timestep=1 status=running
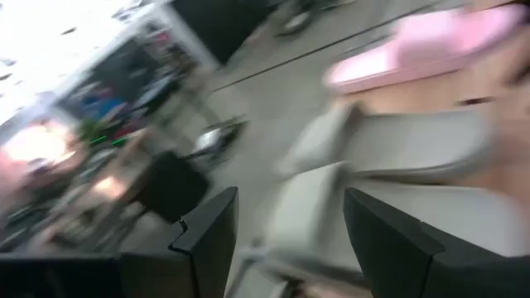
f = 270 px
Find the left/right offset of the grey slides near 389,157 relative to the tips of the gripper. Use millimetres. Right 117 mm.
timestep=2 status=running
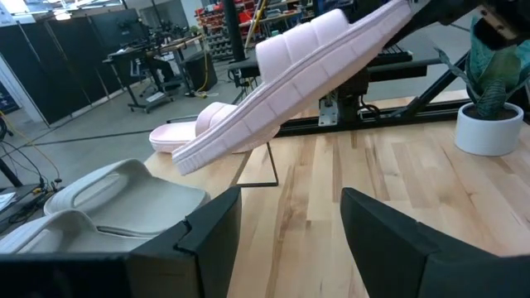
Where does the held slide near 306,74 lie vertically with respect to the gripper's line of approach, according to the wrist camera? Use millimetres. Up 41 mm.
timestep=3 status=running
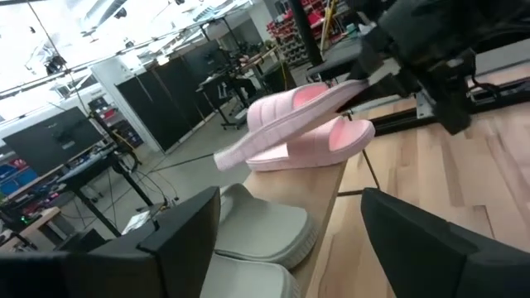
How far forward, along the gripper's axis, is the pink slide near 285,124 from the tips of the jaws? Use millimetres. 195 mm.
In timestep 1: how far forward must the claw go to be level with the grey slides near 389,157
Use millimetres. 164 mm.
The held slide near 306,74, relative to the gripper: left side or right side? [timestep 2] Right.
